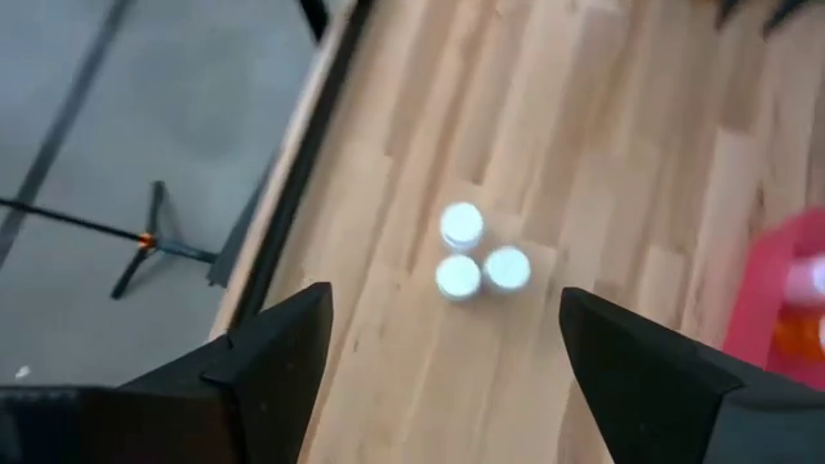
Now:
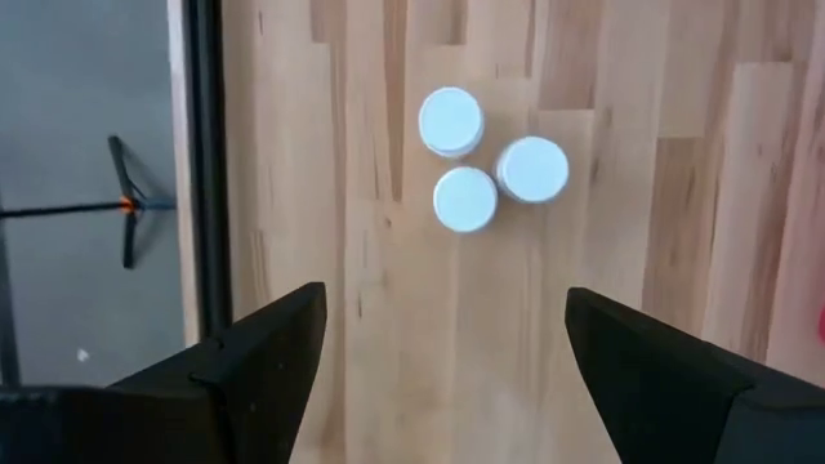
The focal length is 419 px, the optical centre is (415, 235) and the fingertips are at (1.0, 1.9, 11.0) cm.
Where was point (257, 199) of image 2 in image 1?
[308, 244]
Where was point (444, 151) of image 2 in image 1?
[452, 241]
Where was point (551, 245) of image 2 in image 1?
[509, 334]
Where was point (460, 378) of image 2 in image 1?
[418, 424]
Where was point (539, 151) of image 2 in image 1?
[515, 257]
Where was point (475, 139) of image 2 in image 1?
[475, 240]
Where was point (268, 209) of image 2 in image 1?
[314, 253]
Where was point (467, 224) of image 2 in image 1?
[457, 290]
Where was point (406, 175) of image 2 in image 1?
[420, 256]
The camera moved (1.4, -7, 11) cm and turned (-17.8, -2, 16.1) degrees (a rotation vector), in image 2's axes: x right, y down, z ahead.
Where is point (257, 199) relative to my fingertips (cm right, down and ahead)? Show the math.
In image 1: (308, 244)
Lens distortion: small
Without the rotation = (308, 244) rotated by (17.8, 2, -16.1) degrees = (309, 141)
Shift in y = 141 − 199 = -58 px
Pixels from centre = 141 − 235 = -94 px
Depth = (focal length × move down − pixels from centre × move ahead) ÷ shift = (419 × (-7) − (-94) × 11) ÷ (-58) = (-2933 − (-1034)) ÷ (-58) = -1899 ÷ (-58) = 32.7 cm
Right of the camera ≈ -12.5 cm
Down from the camera ≈ -2.9 cm
From the fingertips = (right, down, depth) − fingertips = (-12.5, -2.9, 32.7) − (1.0, 1.9, 11.0) = (-13.5, -4.8, 21.7) cm
Would closing now pinch that exact spot? no
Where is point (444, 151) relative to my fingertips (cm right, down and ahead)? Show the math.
In image 1: (452, 241)
Lens distortion: small
Without the rotation = (452, 241) rotated by (17.8, 2, -16.1) degrees = (450, 95)
Shift in y = 95 − 151 = -56 px
Pixels from centre = 95 − 235 = -140 px
Depth = (focal length × move down − pixels from centre × move ahead) ÷ shift = (419 × (-7) − (-140) × 11) ÷ (-56) = (-2933 − (-1540)) ÷ (-56) = -1393 ÷ (-56) = 24.9 cm
Right of the camera = (x − centre x) × depth ÷ focal length = (444 − 415) × 24.9 ÷ 419 = 1.7 cm
Down from the camera = (y − centre y) × depth ÷ focal length = (151 − 235) × 24.9 ÷ 419 = -5.0 cm
From the fingertips = (right, down, depth) − fingertips = (1.7, -5.0, 24.9) − (1.0, 1.9, 11.0) = (0.7, -6.9, 13.9) cm
Would closing now pinch that exact spot? no
